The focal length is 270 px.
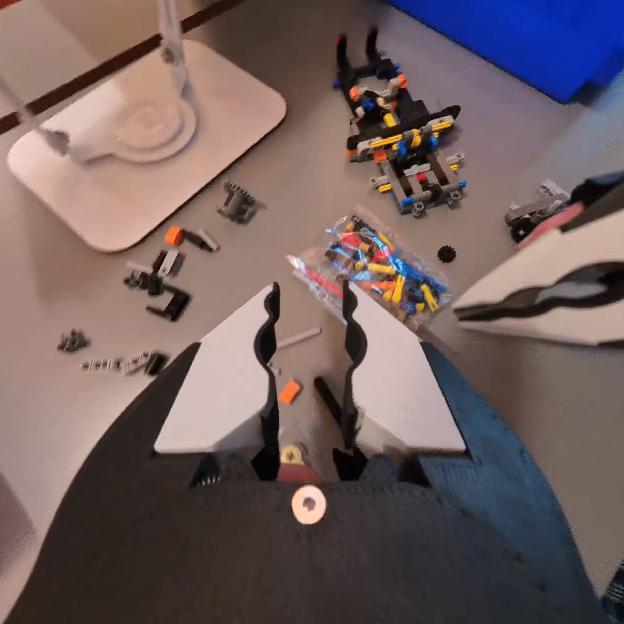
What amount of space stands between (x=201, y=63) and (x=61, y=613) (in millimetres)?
402

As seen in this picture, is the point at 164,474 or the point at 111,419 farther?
the point at 111,419

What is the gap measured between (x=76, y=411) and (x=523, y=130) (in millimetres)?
453

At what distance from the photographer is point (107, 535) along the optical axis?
0.048 metres

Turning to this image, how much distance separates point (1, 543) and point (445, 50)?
0.564 m

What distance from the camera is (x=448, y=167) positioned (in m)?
0.243

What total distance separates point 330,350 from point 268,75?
0.297 meters

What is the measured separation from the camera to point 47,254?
0.227 meters

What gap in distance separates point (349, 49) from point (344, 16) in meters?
0.057

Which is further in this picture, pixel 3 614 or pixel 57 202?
pixel 57 202

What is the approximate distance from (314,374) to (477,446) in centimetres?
14.3

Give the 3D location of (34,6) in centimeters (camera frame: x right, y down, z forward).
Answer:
(-32.5, -35.5, 32.4)

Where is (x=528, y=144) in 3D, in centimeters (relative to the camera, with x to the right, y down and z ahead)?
(20.8, -16.0, 26.7)

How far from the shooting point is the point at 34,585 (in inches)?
1.68

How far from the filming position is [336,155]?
0.262 m

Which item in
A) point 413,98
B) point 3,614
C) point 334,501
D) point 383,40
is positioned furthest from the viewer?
point 383,40

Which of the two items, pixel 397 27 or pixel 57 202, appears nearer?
pixel 57 202

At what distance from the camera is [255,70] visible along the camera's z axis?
29.5 centimetres

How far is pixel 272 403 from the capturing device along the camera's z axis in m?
0.073

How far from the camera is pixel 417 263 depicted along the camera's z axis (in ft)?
0.747

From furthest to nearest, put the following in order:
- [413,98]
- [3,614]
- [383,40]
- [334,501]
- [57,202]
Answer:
[383,40] → [413,98] → [57,202] → [3,614] → [334,501]

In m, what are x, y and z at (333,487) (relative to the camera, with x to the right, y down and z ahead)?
(0.004, 0.033, 0.051)

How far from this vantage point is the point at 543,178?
25.5 centimetres
